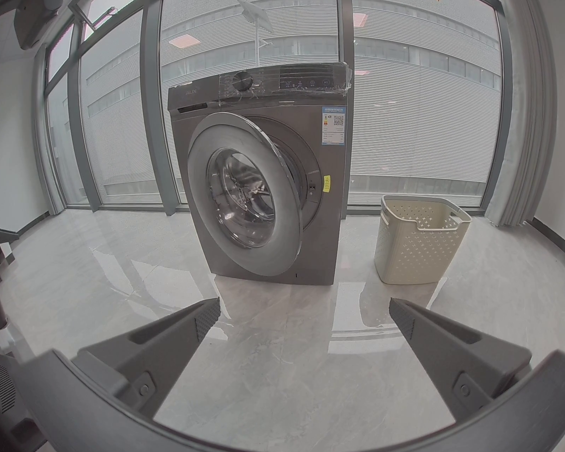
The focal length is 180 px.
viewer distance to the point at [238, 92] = 440 mm
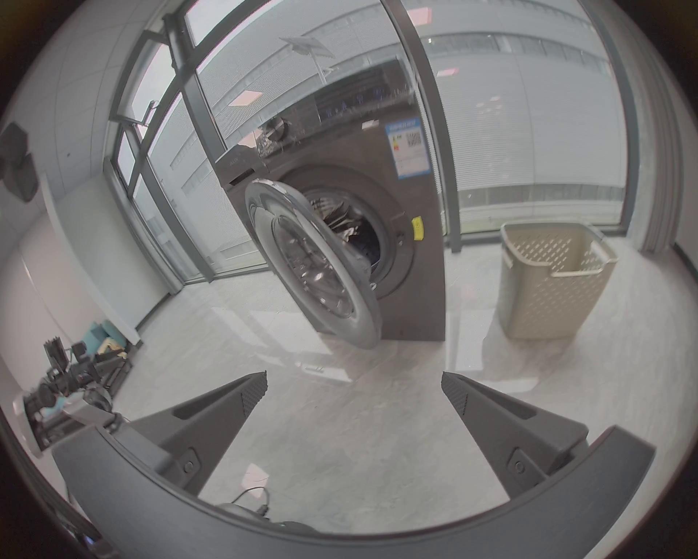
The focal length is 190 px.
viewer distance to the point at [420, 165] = 323 mm
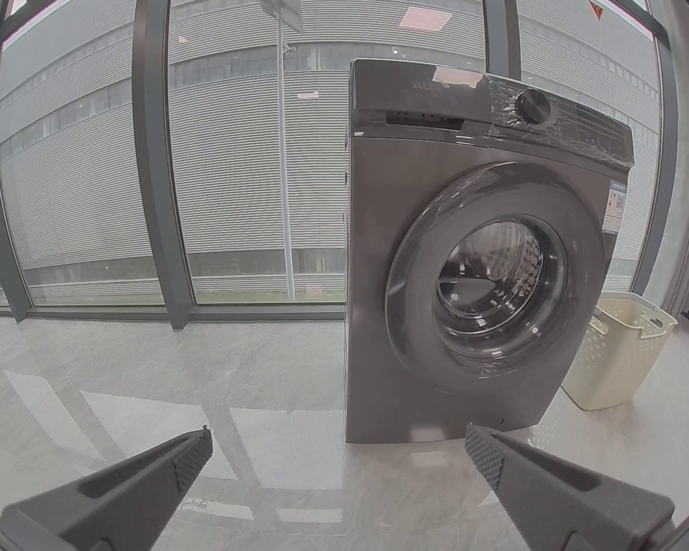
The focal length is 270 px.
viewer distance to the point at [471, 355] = 537 mm
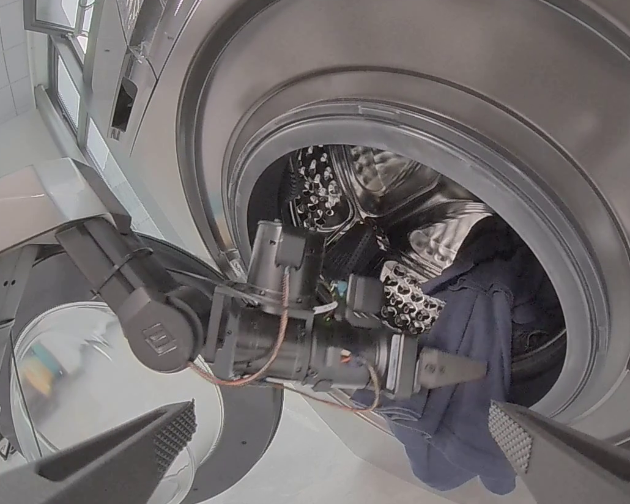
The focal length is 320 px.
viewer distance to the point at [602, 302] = 117 mm
